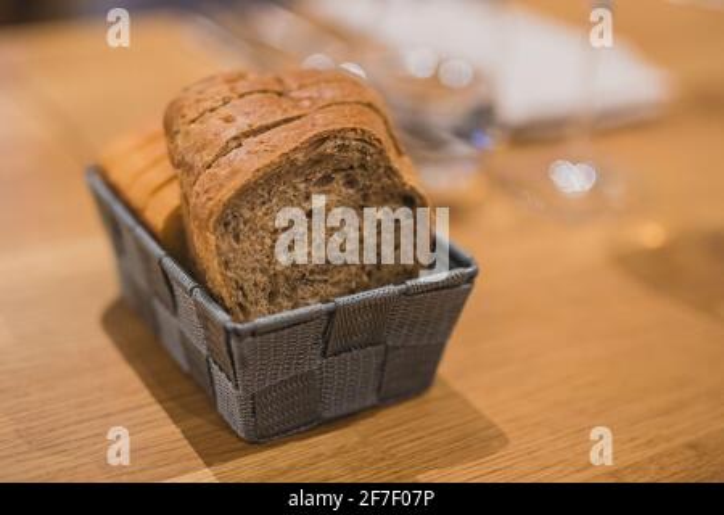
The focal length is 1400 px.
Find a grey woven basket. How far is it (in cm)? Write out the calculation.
Location: (290, 341)
Endpoints: (126, 300), (435, 367)
Span in the image = sqrt((435 - 126)**2 + (367 - 300)**2) = 316 px
Real span ~ 16.8 cm
Distance = focal length * real span / span in the image = 1400 * 16.8 / 316 = 74.4 cm
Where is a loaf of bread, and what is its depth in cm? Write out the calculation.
Location: (277, 171)
Endpoints: (267, 313), (296, 71)
Span in the image = sqrt((296 - 267)**2 + (313 - 71)**2) = 244 px
Real span ~ 12.6 cm
Distance = focal length * real span / span in the image = 1400 * 12.6 / 244 = 72.3 cm
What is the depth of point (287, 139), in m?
0.71
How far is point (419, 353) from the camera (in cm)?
77.4
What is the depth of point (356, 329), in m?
0.73
